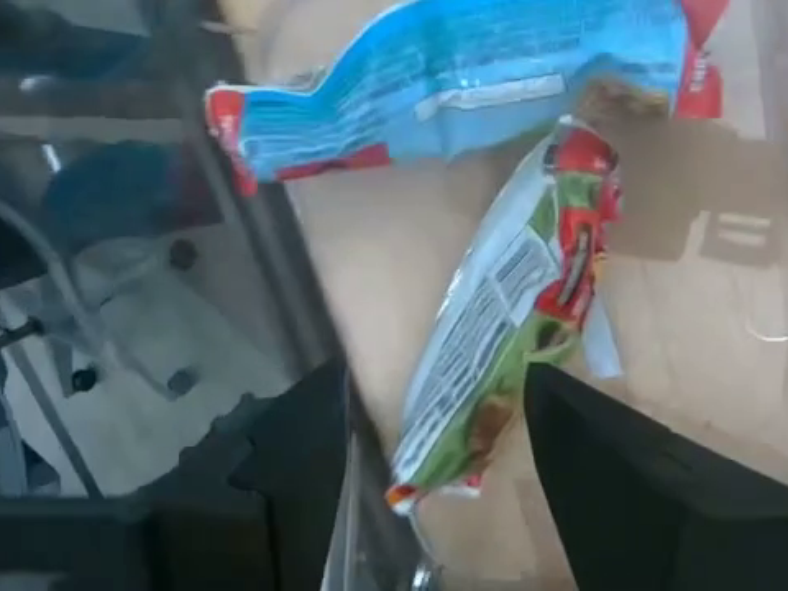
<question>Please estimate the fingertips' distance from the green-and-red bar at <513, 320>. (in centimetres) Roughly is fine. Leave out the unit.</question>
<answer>3</answer>
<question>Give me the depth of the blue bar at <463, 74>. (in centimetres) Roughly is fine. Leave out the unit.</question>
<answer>12</answer>
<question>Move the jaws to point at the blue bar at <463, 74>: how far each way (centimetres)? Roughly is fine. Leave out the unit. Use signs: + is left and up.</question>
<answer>[-1, 6]</answer>
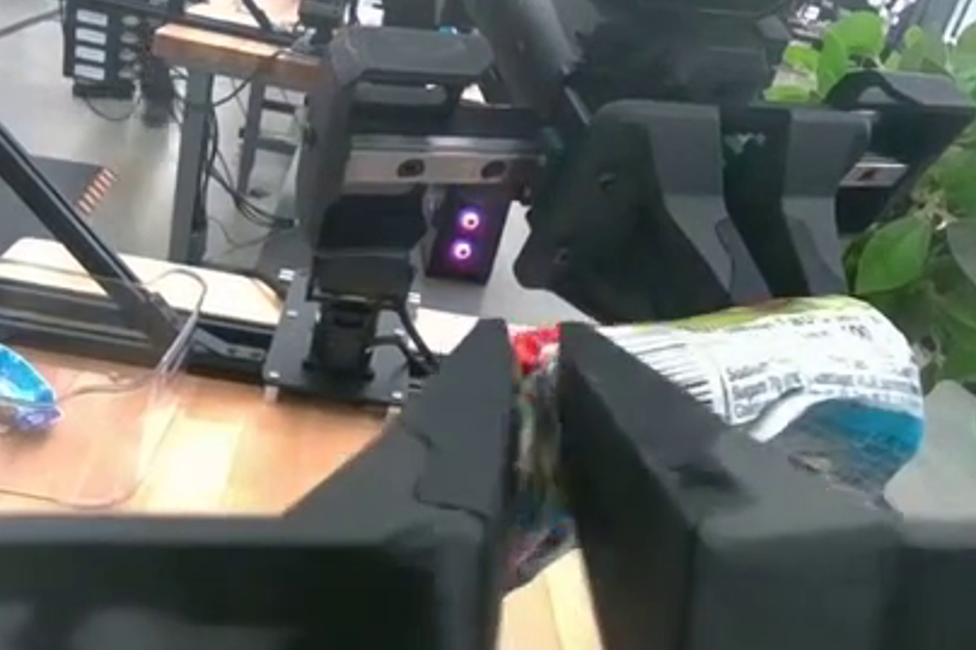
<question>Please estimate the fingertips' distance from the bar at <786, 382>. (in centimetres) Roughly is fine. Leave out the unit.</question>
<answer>4</answer>
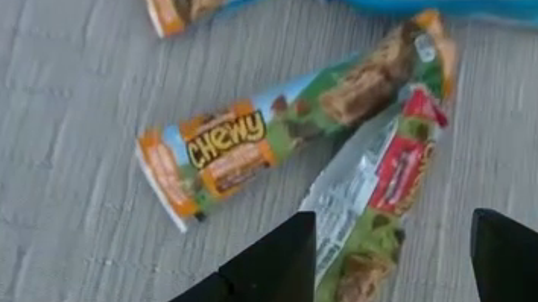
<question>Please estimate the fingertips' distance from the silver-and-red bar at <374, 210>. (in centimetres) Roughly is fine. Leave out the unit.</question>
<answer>9</answer>
